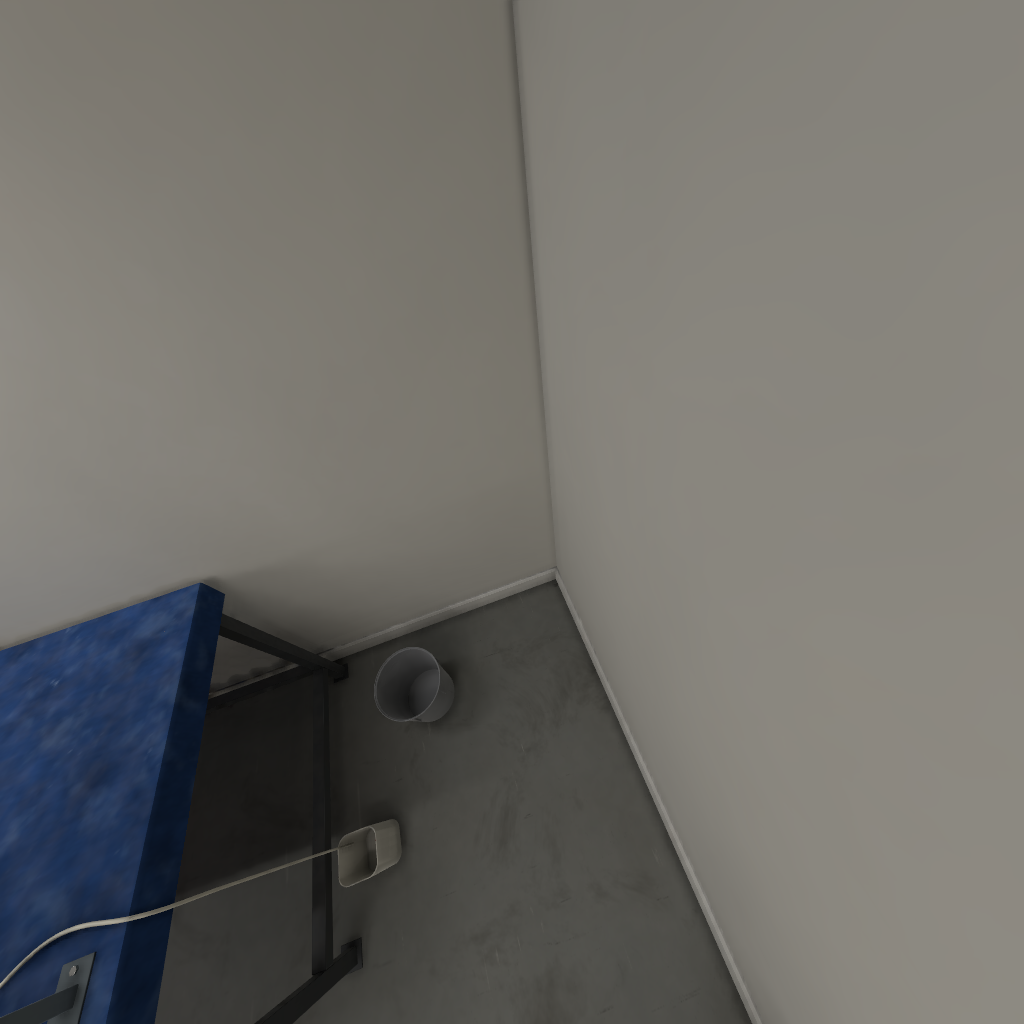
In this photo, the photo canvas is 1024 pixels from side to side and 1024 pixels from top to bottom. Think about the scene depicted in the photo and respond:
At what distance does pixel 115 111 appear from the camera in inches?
15.85

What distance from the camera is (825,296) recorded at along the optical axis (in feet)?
0.70

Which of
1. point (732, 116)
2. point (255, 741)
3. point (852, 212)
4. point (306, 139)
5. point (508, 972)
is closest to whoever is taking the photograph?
point (852, 212)

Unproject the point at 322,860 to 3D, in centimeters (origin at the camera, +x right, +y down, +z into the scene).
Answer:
(-57.4, 105.5, 110.2)

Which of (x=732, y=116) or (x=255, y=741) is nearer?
(x=732, y=116)

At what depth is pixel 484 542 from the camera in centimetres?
130.5

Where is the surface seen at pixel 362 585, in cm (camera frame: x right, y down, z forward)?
(-52.1, 25.6, 126.9)

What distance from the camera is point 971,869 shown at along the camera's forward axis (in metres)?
0.25

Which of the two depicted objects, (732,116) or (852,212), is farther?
(732,116)

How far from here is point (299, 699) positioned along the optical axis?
1556 millimetres

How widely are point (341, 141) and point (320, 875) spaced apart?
1.71m

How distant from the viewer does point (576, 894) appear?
1.11m

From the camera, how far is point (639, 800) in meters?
1.22

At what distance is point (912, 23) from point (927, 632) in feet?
0.98

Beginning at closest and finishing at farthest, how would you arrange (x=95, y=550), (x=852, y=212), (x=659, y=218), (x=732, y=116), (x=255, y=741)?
(x=852, y=212)
(x=732, y=116)
(x=659, y=218)
(x=95, y=550)
(x=255, y=741)

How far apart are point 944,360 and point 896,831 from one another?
371 mm

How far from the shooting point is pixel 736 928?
83.5 centimetres

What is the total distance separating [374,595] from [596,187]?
1.30 meters

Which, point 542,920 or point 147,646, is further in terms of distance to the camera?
point 542,920

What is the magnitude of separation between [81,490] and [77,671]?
0.48 metres

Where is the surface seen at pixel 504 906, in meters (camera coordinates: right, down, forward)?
(-0.023, 1.214, 1.120)

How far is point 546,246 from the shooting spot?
57.2 centimetres

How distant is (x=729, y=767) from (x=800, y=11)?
2.572 feet
